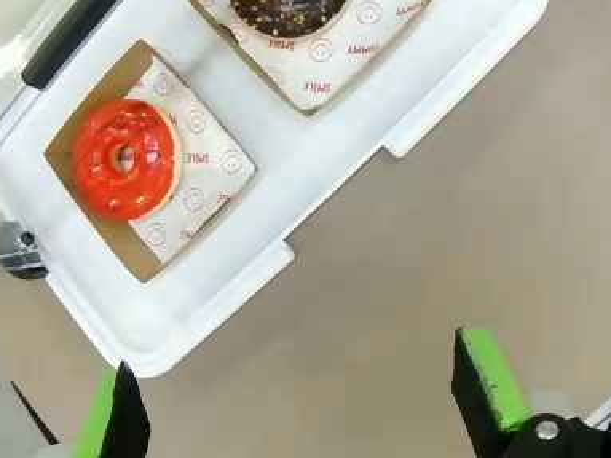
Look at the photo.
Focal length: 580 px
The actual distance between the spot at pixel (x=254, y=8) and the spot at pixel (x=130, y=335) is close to 10.8 in.
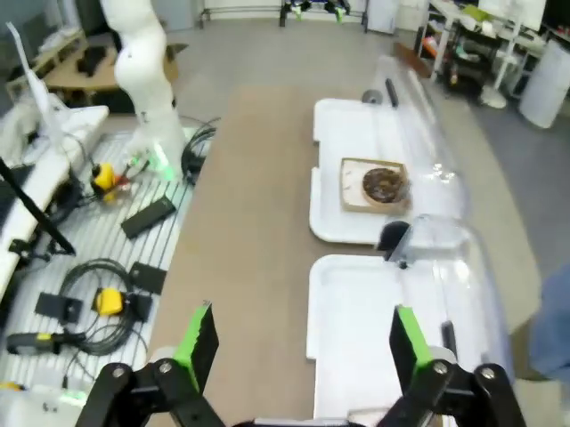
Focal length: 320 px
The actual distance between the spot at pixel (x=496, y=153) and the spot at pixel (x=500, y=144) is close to 6.8 in.
